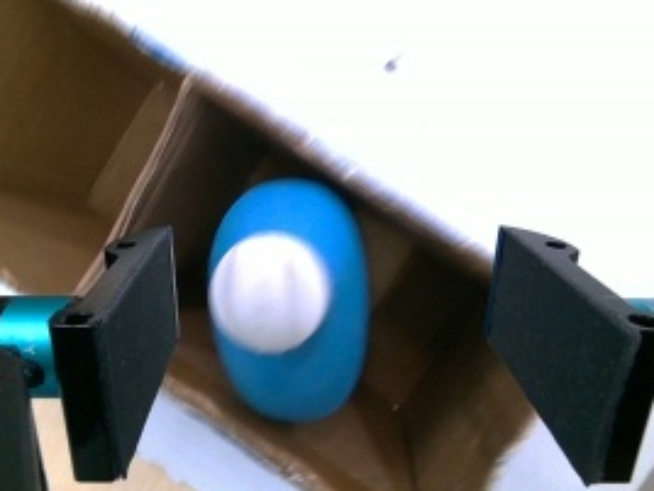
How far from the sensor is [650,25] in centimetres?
32.2

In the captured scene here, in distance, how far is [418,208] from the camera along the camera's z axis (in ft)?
1.092

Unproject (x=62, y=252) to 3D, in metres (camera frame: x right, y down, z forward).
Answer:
(-0.121, 0.003, 0.232)

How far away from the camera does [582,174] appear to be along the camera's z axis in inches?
12.81

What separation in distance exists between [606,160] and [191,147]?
24.7 cm

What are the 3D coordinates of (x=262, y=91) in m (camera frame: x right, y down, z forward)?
(-0.042, -0.098, 0.339)

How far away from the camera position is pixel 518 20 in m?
0.327

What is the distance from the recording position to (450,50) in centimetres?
33.0

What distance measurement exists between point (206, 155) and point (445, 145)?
0.161 m

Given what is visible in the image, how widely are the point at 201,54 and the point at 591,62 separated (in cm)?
23.9

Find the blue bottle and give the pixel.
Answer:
(289, 296)

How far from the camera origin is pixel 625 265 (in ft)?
1.063

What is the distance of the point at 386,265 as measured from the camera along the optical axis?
1.094 feet

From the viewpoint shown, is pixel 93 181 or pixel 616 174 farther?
pixel 93 181

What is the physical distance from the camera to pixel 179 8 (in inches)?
13.51

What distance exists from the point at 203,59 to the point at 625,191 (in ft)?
0.891
